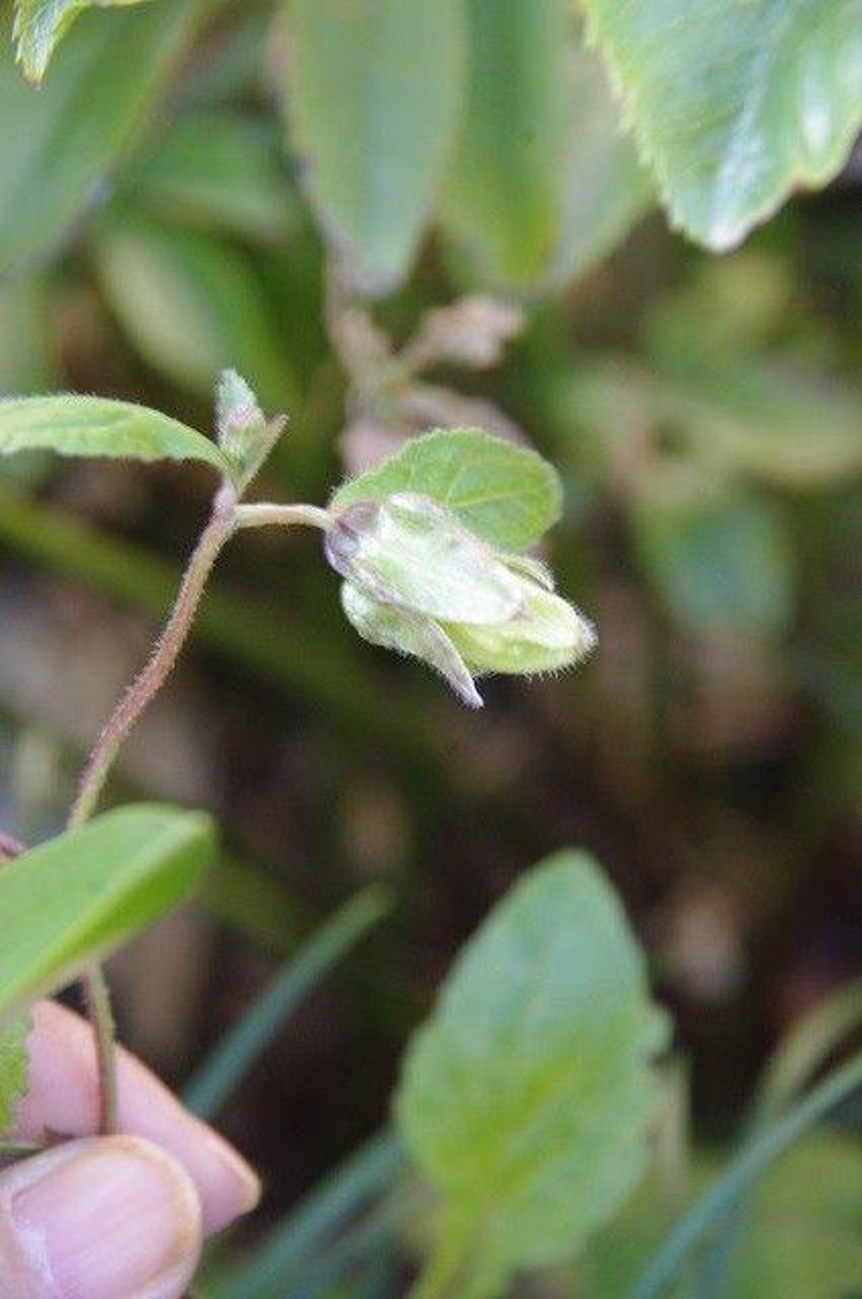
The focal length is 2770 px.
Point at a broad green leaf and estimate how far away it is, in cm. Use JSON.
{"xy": [534, 1076], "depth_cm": 29.3}
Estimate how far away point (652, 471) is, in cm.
37.3
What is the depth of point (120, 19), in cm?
30.6
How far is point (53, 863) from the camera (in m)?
0.190
